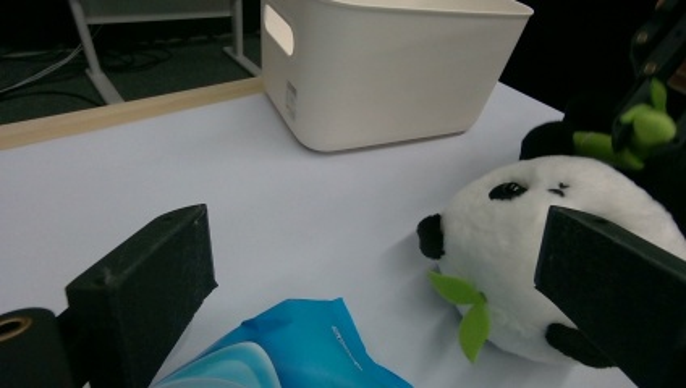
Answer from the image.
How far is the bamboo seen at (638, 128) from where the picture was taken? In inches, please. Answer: 9
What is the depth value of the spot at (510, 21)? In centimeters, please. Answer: 34
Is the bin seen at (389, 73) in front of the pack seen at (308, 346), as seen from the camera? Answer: No
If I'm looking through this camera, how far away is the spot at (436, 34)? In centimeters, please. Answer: 31
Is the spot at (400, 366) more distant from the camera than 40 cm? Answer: No
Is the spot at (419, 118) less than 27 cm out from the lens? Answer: No
